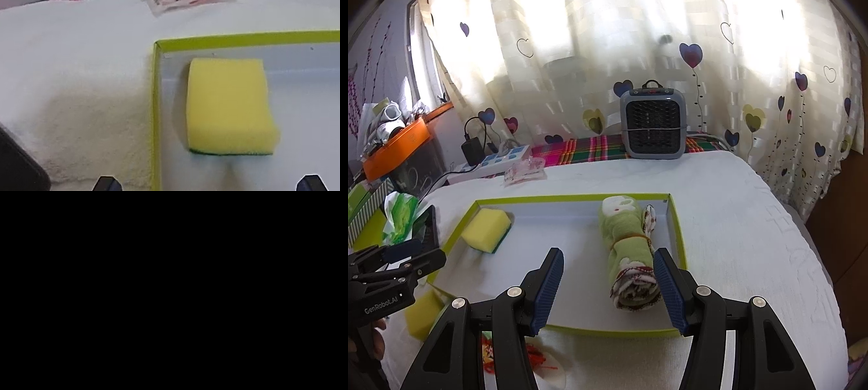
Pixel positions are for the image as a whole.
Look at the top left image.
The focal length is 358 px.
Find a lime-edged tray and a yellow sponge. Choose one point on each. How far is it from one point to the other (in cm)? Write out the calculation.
Lime-edged tray: at (158, 160), depth ≈ 17.6 cm
Yellow sponge: at (229, 105), depth ≈ 19.2 cm
Difference in the image plane ≈ 4.6 cm
Depth difference = 19.2 - 17.6 = 1.6 cm
Distance = √(difference in the image plane² + depth difference²) = √(4.6² + 1.6²) = 4.9 cm
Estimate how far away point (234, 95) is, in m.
0.198
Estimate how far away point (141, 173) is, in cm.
20.2
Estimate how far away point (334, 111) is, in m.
0.227
